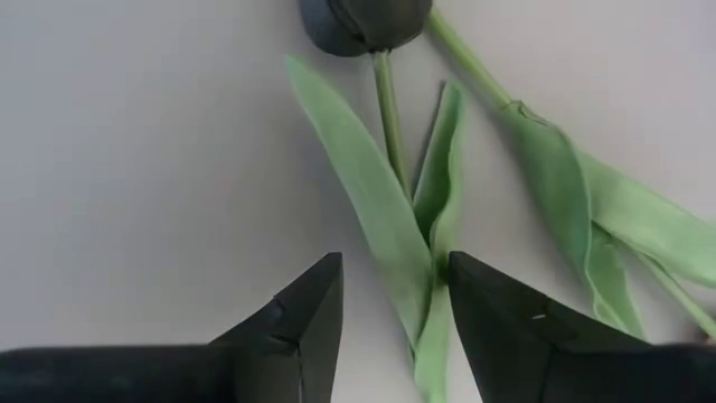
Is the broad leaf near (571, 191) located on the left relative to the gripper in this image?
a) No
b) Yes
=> a) No
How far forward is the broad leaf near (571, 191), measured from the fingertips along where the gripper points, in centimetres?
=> 0.7 centimetres
